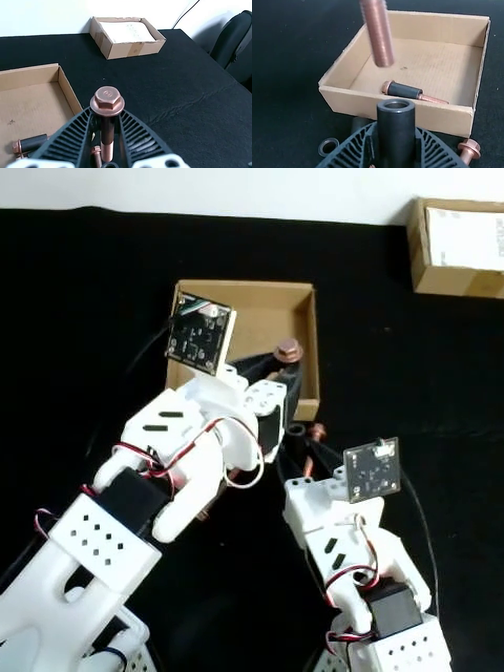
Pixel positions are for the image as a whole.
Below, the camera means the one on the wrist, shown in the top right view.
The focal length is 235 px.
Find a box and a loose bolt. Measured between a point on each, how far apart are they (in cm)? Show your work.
Box: at (441, 117), depth ~ 21.5 cm
Loose bolt: at (469, 150), depth ~ 20.8 cm
Difference in the image plane ~ 3.7 cm
Depth difference = 21.5 - 20.8 = 0.7 cm
Distance = sqrt(difference in the image plane**2 + depth difference**2) = sqrt(3.7**2 + 0.7**2) = 3.8 cm
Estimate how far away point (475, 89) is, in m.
0.240
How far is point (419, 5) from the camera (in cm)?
40.0
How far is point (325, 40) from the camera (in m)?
0.370
